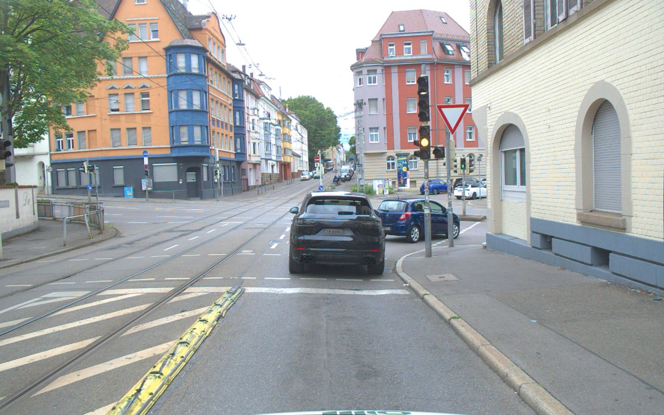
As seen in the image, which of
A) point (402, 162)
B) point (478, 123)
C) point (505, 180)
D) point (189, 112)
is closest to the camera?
point (505, 180)

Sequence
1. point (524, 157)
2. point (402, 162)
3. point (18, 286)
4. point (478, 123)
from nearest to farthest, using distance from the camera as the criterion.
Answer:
point (18, 286) → point (524, 157) → point (478, 123) → point (402, 162)

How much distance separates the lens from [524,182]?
1332 cm

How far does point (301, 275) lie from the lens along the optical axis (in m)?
11.3

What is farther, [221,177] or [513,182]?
[221,177]

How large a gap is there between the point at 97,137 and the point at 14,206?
121ft

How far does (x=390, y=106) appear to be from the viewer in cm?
6777

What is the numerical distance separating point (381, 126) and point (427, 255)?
53.8 meters

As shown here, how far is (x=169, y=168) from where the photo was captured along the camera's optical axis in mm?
56062

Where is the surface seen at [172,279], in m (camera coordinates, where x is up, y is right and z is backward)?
(-1.38, -3.14, -10.66)

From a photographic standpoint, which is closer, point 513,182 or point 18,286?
point 18,286

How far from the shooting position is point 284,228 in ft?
77.3

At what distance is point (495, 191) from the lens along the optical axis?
1448 cm

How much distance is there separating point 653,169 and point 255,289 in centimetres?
633

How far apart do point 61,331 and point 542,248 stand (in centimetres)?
897

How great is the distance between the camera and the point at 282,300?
898cm

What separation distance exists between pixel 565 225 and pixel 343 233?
4.13m

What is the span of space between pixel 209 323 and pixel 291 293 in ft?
8.88

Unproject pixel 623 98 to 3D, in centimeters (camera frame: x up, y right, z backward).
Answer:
(150, 424, -827)

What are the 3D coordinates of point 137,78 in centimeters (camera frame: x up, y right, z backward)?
(1189, -1987, -5559)

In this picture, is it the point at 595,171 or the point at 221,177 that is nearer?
the point at 595,171

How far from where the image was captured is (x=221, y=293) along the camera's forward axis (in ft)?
30.2

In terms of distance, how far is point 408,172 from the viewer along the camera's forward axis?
64.1 meters
